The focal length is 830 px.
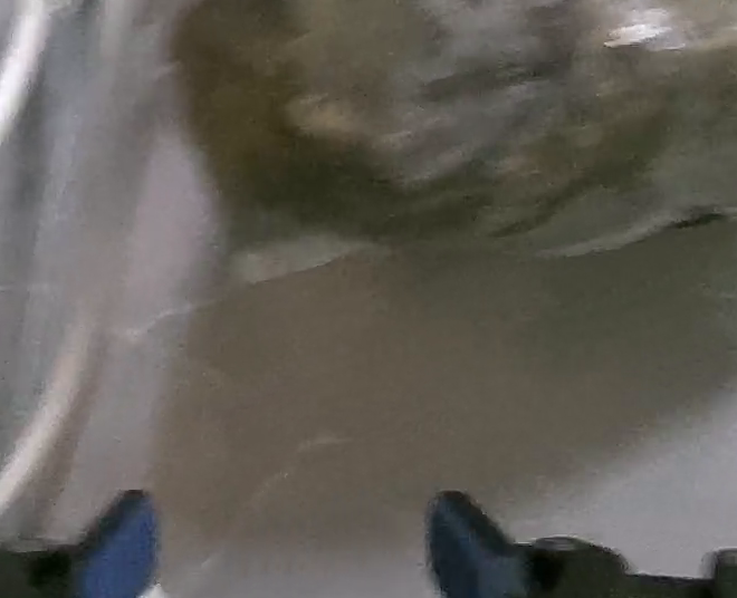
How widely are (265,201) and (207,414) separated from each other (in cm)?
23.2

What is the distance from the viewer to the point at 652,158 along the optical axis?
243 mm

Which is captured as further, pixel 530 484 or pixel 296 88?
pixel 530 484

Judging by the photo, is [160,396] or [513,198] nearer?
[513,198]

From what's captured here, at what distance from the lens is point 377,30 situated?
0.243 metres

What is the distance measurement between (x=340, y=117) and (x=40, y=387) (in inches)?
16.33

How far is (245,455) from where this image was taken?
0.482m

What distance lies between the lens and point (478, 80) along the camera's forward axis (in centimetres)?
24.4

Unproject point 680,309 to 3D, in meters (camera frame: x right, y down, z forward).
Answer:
(0.140, 0.004, 0.351)

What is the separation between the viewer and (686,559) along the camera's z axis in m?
0.353

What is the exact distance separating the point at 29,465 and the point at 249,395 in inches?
6.55

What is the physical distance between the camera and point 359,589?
44.6 cm

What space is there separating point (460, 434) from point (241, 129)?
0.204 meters

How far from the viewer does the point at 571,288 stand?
0.377 meters

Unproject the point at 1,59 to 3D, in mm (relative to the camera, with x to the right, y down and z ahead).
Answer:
(-234, -157, 482)

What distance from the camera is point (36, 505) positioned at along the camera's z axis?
59.3cm

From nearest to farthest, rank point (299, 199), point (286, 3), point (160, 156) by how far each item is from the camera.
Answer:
point (286, 3) < point (299, 199) < point (160, 156)
